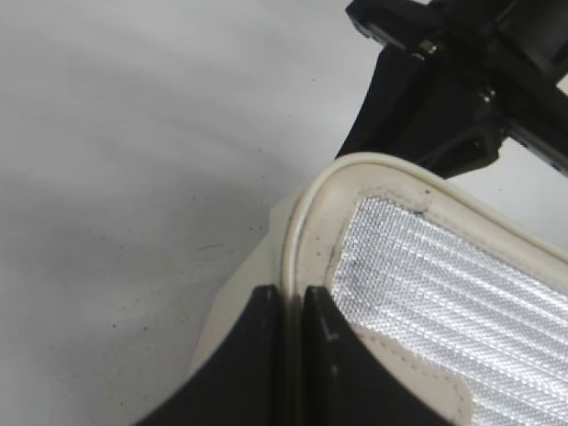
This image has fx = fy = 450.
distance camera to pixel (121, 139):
25.5 cm
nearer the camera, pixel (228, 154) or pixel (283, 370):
pixel (283, 370)
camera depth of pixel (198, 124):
27.1 cm
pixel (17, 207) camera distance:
22.9 cm
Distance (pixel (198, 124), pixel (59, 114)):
7.6 cm
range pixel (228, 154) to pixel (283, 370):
18.6 cm
